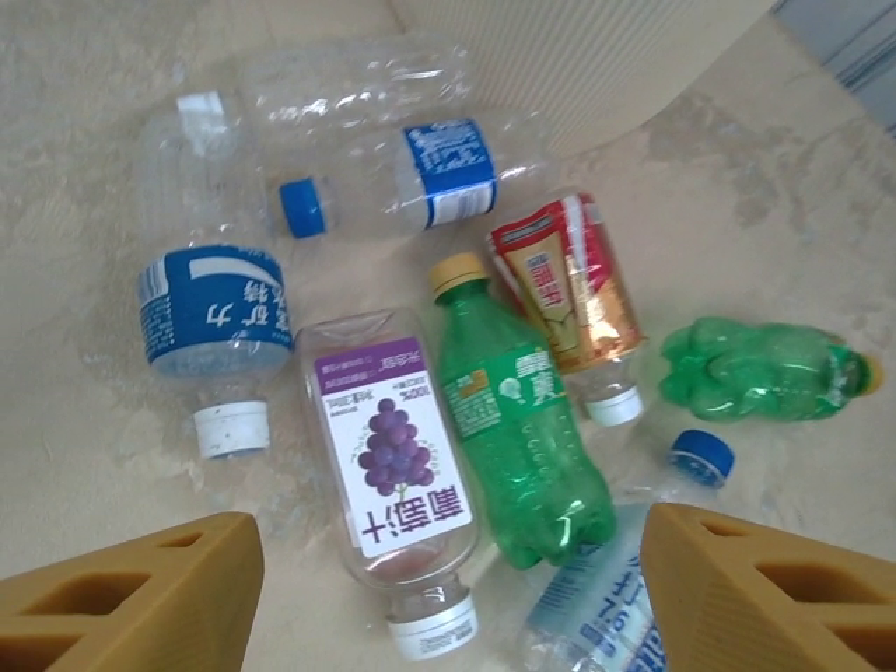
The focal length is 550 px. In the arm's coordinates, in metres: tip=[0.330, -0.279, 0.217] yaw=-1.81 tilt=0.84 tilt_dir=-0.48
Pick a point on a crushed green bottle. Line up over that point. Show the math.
Crushed green bottle: at (763, 370)
Spot straight below the gripper: (351, 531)
Error right in the picture ≈ 0.221 m
Error up in the picture ≈ 0.086 m
Picture right, in the arm's axes = (cos(yaw), sin(yaw)) = (cos(-1.81), sin(-1.81)) = (-0.237, -0.972)
Picture up, in the arm's axes = (-sin(yaw), cos(yaw)) = (0.972, -0.237)
Move = error right × picture right + error up × picture up = 0.221 × (-0.237, -0.972) + 0.086 × (0.972, -0.237) = (0.031, -0.235) m
Target = tip + move = (0.330, -0.279) + (0.031, -0.235) = (0.361, -0.514) m
Length of the move = √(0.031² + (-0.235)²) = 0.237 m
Already lined up (within 0.02 m)? 0.237 ≥ 0.02, so no
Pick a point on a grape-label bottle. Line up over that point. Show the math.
Grape-label bottle: at (389, 478)
Spot straight below the gripper: (351, 531)
Error right in the picture ≈ 0.016 m
Error up in the picture ≈ 0.022 m
Picture right, in the arm's axes = (cos(yaw), sin(yaw)) = (cos(-1.81), sin(-1.81)) = (-0.237, -0.972)
Picture up, in the arm's axes = (-sin(yaw), cos(yaw)) = (0.972, -0.237)
Move = error right × picture right + error up × picture up = 0.016 × (-0.237, -0.972) + 0.022 × (0.972, -0.237) = (0.018, -0.021) m
Target = tip + move = (0.330, -0.279) + (0.018, -0.021) = (0.348, -0.300) m
Length of the move = √(0.018² + (-0.021)²) = 0.028 m
Already lined up (within 0.02 m)? 0.028 ≥ 0.02, so no
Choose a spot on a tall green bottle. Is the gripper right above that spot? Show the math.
Tall green bottle: at (521, 436)
Spot straight below the gripper: (351, 531)
Error right in the picture ≈ 0.074 m
Error up in the picture ≈ 0.043 m
Picture right, in the arm's axes = (cos(yaw), sin(yaw)) = (cos(-1.81), sin(-1.81)) = (-0.237, -0.972)
Picture up, in the arm's axes = (-sin(yaw), cos(yaw)) = (0.972, -0.237)
Move = error right × picture right + error up × picture up = 0.074 × (-0.237, -0.972) + 0.043 × (0.972, -0.237) = (0.024, -0.082) m
Target = tip + move = (0.330, -0.279) + (0.024, -0.082) = (0.354, -0.361) m
Length of the move = √(0.024² + (-0.082)²) = 0.085 m
Lined up (within 0.02 m)? 0.085 ≥ 0.02, so no
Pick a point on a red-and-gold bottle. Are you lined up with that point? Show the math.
Red-and-gold bottle: at (567, 287)
Spot straight below the gripper: (351, 531)
Error right in the picture ≈ 0.102 m
Error up in the picture ≈ 0.121 m
Picture right, in the arm's axes = (cos(yaw), sin(yaw)) = (cos(-1.81), sin(-1.81)) = (-0.237, -0.972)
Picture up, in the arm's axes = (-sin(yaw), cos(yaw)) = (0.972, -0.237)
Move = error right × picture right + error up × picture up = 0.102 × (-0.237, -0.972) + 0.121 × (0.972, -0.237) = (0.093, -0.128) m
Target = tip + move = (0.330, -0.279) + (0.093, -0.128) = (0.423, -0.407) m
Length of the move = √(0.093² + (-0.128)²) = 0.158 m
Lined up (within 0.02 m)? 0.158 ≥ 0.02, so no
